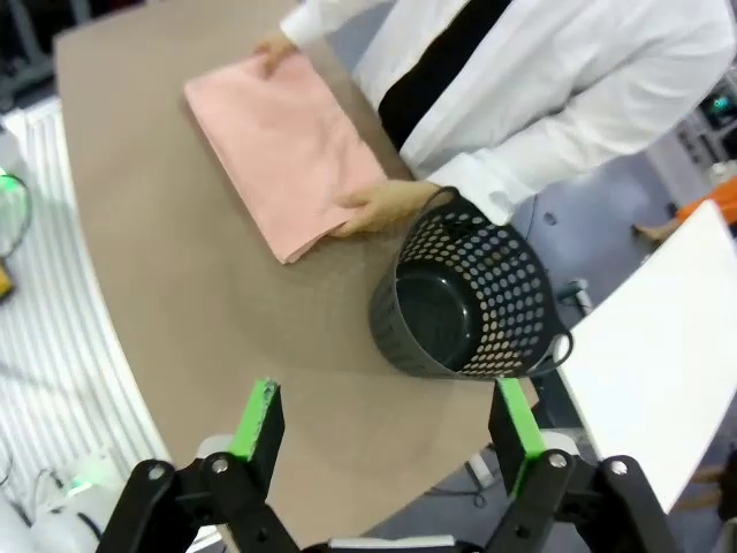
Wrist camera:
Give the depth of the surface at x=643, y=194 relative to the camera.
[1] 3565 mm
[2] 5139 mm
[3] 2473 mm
[3] 2473 mm
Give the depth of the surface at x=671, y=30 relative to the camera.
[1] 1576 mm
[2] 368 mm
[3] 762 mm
[2] 368 mm
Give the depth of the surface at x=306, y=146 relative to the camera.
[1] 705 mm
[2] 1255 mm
[1] 705 mm
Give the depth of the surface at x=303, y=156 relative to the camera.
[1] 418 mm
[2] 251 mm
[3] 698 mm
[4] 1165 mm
[3] 698 mm
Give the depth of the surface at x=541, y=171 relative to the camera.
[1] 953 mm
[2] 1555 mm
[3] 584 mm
[3] 584 mm
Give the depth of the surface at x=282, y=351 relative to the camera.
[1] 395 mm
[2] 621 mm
[2] 621 mm
